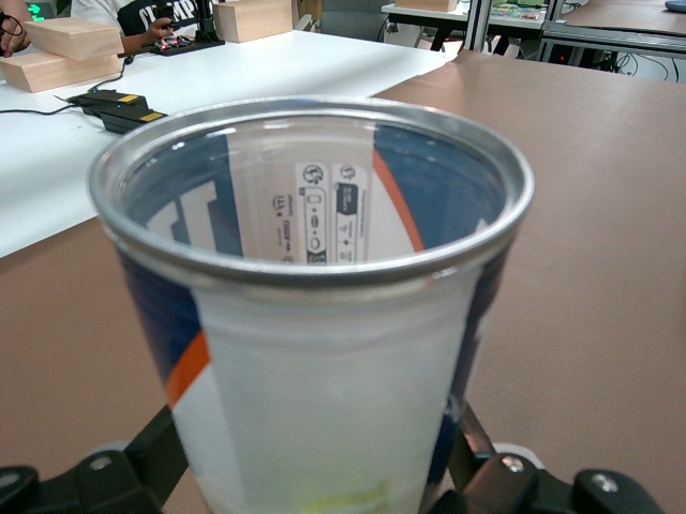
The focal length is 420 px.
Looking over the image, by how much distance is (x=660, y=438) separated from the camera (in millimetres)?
254

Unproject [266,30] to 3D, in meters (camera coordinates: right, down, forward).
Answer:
(-0.228, -0.658, 1.172)

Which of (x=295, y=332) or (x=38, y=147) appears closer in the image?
(x=295, y=332)

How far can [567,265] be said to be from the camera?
387 mm

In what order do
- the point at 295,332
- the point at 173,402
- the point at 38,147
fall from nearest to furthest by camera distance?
the point at 295,332
the point at 173,402
the point at 38,147

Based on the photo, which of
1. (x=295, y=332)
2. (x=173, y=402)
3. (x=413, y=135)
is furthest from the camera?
(x=413, y=135)

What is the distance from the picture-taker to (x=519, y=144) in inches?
23.72

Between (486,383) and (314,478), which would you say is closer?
(314,478)

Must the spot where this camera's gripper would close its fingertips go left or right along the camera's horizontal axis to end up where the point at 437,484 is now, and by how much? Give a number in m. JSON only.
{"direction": "right", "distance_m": 0.039}

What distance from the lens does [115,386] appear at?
0.28 meters

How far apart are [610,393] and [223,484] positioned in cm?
27.4

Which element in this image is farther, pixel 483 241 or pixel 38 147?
pixel 38 147

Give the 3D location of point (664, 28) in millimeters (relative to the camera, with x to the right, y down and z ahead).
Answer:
(1103, -811, 1437)

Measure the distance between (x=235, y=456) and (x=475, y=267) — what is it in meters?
0.07

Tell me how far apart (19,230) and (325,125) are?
44.5 centimetres

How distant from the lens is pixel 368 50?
1.06 meters

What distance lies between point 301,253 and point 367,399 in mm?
67

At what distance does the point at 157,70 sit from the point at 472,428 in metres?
1.03

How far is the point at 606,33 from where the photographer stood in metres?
1.45

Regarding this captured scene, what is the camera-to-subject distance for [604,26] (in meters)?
1.47

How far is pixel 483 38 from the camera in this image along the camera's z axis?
105.2cm

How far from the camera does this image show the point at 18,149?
1.927ft

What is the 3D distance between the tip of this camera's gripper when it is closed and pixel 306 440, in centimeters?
7.5

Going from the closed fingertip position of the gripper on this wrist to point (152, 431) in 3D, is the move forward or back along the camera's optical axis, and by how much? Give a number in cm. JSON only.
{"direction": "back", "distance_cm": 4.3}

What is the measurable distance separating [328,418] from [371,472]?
0.03 meters

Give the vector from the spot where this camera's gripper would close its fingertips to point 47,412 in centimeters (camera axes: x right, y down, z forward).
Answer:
(-17.9, 3.4, 9.7)

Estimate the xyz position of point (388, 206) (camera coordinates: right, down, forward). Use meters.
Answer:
(0.014, -0.018, 0.138)
